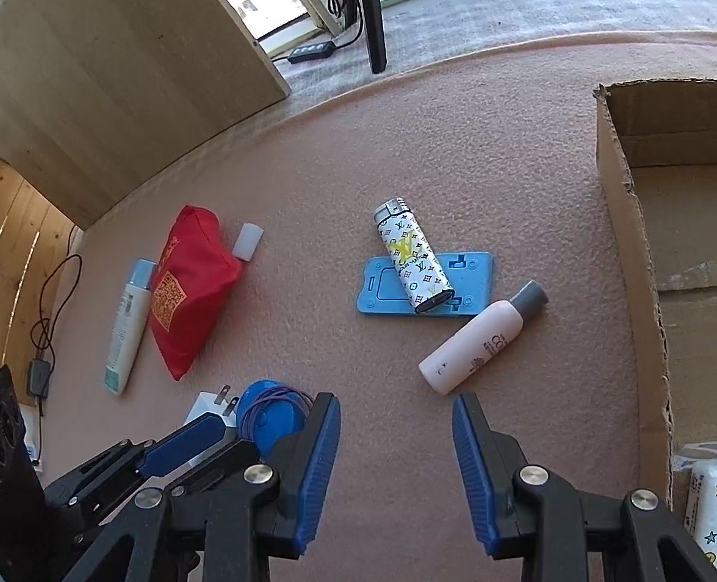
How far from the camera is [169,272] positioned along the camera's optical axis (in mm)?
269

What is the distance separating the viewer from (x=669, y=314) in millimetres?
137

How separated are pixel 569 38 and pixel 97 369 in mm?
618

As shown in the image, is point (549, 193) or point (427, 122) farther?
point (427, 122)

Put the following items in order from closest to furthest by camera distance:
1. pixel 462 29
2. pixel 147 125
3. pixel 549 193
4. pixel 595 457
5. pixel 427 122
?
pixel 595 457 → pixel 549 193 → pixel 427 122 → pixel 462 29 → pixel 147 125

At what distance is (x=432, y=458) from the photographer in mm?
176

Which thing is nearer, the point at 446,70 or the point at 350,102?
the point at 446,70

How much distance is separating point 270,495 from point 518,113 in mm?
262

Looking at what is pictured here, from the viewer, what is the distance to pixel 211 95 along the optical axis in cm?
37.6

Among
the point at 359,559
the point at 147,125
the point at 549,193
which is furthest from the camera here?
the point at 147,125

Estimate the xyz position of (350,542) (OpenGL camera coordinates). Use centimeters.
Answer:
(-0.8, -14.1, -17.9)

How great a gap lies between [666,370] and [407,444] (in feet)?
0.439

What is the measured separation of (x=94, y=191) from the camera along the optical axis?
522 mm

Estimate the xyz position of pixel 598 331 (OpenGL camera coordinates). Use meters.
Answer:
(0.117, -0.019, -0.157)

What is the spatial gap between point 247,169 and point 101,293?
30.4 centimetres

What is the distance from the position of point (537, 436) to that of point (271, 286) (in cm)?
20.4

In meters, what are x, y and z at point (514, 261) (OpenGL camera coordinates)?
(0.084, 0.016, -0.192)

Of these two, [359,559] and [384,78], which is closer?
[359,559]

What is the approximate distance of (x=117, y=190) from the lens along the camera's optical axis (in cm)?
51.8

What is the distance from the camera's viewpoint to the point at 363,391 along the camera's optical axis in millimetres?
209

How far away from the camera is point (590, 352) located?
15.6cm

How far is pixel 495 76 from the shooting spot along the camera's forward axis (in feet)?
0.808
